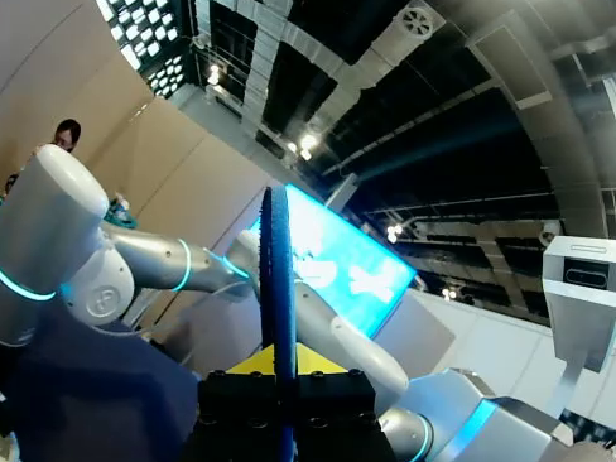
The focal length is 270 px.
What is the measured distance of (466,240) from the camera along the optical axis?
6140mm

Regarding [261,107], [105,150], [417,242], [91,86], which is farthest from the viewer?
[417,242]

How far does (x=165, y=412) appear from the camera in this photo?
0.57 m

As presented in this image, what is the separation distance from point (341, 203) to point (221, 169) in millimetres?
5865

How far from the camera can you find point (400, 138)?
5306 mm

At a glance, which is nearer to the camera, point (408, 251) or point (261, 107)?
point (261, 107)

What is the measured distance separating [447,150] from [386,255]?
417.8 centimetres

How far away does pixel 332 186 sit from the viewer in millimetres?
8622

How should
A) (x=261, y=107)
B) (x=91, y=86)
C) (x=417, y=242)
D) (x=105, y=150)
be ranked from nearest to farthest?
(x=91, y=86)
(x=105, y=150)
(x=261, y=107)
(x=417, y=242)

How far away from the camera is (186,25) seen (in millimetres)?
5263

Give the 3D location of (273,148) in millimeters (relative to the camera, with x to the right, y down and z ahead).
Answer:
(-1098, -2688, 8336)

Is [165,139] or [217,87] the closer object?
[165,139]

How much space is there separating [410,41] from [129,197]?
13.580ft

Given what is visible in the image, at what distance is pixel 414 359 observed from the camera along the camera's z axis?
222.0cm

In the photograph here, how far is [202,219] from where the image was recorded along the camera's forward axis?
203.3 centimetres

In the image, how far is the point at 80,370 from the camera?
425 mm

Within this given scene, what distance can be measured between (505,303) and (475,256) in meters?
2.11

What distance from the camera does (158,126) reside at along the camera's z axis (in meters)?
2.12

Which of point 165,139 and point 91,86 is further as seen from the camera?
point 165,139

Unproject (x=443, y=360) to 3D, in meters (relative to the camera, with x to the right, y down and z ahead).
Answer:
(1.319, 1.210, 2.099)

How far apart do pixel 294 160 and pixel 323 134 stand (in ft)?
6.72

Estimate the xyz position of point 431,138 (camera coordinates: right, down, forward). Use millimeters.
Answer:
(2498, -1878, 4767)

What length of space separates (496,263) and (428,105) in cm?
444.0
